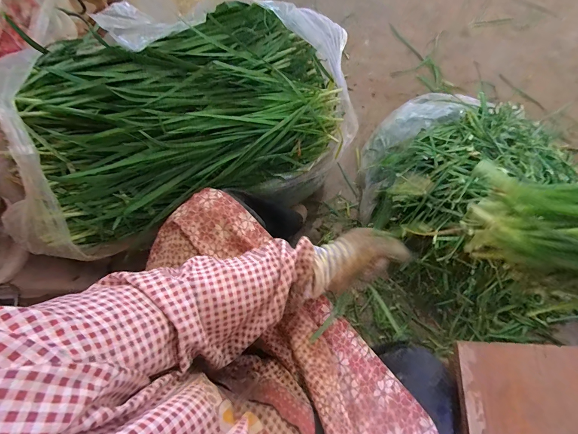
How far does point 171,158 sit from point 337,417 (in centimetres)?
41.3

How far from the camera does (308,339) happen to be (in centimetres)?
42.6

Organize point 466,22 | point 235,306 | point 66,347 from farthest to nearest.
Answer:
point 466,22 > point 235,306 > point 66,347

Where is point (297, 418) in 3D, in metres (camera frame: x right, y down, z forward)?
(0.010, 0.229, 0.360)

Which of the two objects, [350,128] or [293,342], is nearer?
[293,342]

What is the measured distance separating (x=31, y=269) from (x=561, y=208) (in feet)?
2.42

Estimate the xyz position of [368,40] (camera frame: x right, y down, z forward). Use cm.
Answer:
(28.8, -64.2, 111.8)

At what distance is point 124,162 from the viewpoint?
1.448 feet

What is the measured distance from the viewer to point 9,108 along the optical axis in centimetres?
35.5

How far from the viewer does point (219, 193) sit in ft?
1.54

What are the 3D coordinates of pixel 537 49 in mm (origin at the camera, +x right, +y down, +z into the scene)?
(839, -566, 1037)

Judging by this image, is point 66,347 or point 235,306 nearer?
point 66,347

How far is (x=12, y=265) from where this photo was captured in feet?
1.73

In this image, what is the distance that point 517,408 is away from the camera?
0.39m

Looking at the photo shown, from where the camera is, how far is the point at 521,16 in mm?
1069

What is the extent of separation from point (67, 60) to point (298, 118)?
34.4 centimetres

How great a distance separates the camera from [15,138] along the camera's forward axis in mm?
359

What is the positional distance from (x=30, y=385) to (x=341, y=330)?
0.37m

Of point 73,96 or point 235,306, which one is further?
point 73,96

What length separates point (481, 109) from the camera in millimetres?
781

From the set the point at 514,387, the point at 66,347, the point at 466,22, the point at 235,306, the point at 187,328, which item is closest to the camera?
the point at 66,347

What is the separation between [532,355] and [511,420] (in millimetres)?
87

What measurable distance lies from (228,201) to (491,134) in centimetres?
64.5
